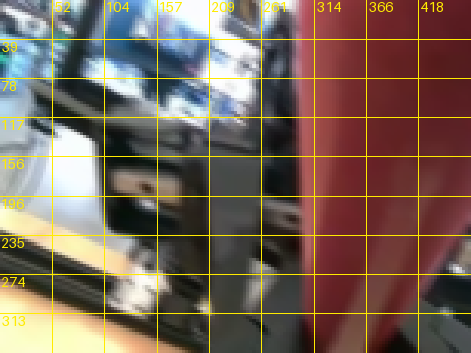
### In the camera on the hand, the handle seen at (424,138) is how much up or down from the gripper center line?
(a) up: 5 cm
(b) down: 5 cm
a

